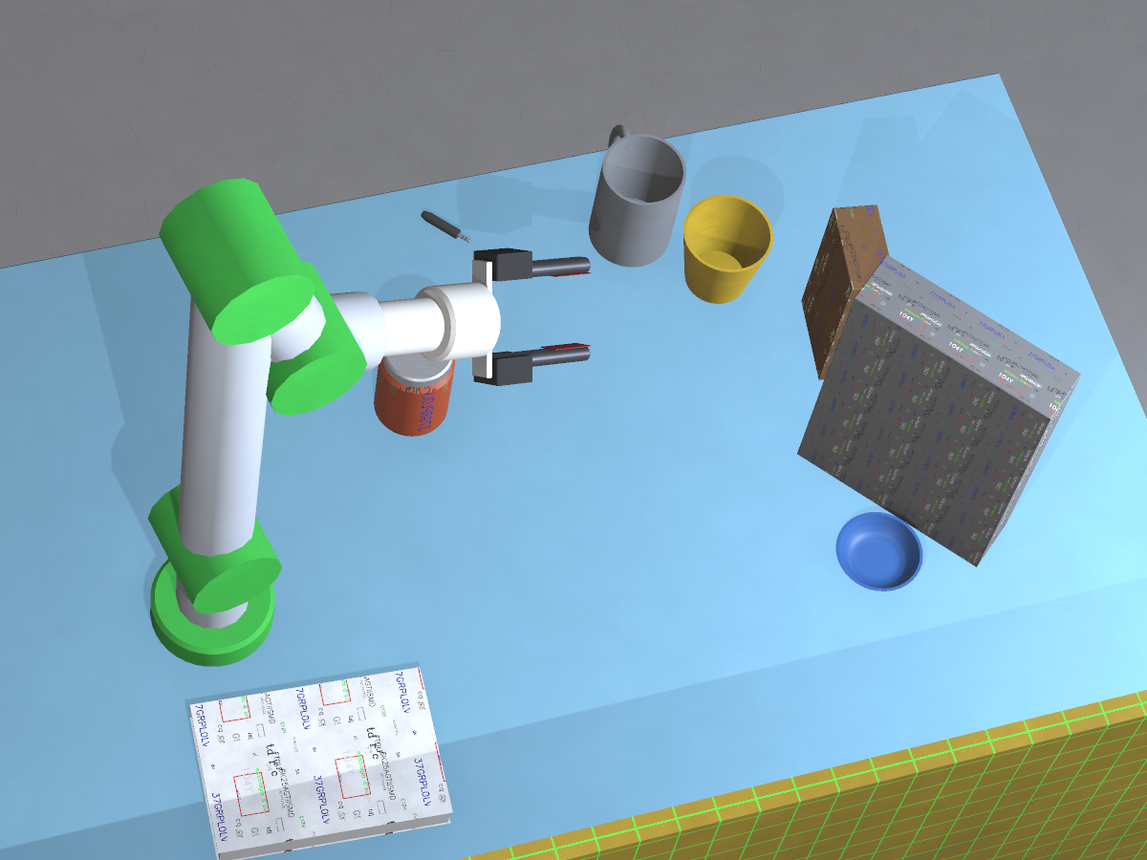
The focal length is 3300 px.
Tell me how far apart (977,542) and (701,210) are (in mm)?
424

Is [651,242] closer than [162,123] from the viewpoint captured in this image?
Yes

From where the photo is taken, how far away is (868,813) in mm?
2526

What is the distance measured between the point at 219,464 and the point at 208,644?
1.036 ft

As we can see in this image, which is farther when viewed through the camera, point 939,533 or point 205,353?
point 939,533

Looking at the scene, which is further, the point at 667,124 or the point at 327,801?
the point at 667,124

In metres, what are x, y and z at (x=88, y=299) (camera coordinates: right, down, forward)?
(-0.467, -0.126, 3.175)

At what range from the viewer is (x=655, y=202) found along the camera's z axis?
10.383 feet

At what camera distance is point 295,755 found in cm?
294.6

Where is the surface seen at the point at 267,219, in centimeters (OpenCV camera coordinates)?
(-23.1, -15.9, 248.1)

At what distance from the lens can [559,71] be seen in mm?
4114

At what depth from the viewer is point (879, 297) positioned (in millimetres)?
2926

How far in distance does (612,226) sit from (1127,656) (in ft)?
2.114

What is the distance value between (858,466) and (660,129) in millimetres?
1053

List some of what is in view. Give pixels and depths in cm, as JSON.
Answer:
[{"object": "bowl", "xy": [879, 551], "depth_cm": 313.7}, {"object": "cup", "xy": [724, 247], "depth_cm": 327.2}]

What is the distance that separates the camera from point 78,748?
295.4 centimetres

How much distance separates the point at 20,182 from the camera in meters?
3.947

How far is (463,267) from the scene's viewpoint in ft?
10.630
